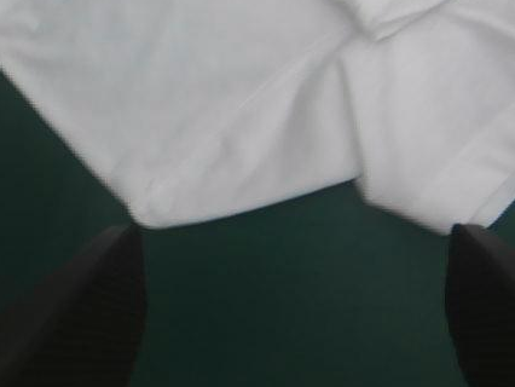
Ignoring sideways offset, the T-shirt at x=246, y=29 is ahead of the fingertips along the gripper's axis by 21.6 centimeters.
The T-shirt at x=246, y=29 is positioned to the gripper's left.
